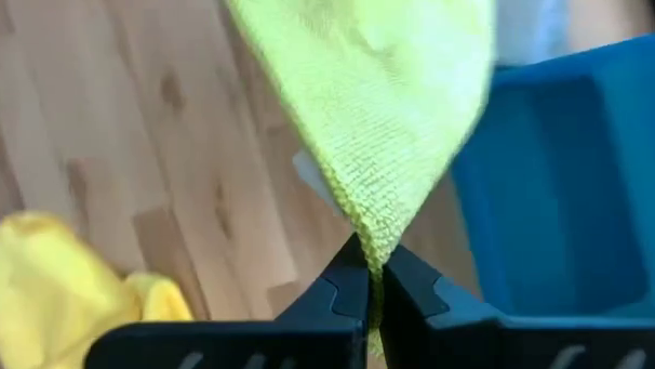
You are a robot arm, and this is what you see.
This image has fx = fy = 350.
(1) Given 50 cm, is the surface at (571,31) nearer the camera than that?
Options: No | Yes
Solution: Yes
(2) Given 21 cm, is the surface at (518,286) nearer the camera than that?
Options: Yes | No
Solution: No
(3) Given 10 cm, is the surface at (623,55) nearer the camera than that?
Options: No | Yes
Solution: No
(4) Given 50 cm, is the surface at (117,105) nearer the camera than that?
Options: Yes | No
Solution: Yes
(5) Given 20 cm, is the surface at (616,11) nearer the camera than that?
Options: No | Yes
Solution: No
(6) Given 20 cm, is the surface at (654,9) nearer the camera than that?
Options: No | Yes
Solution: No
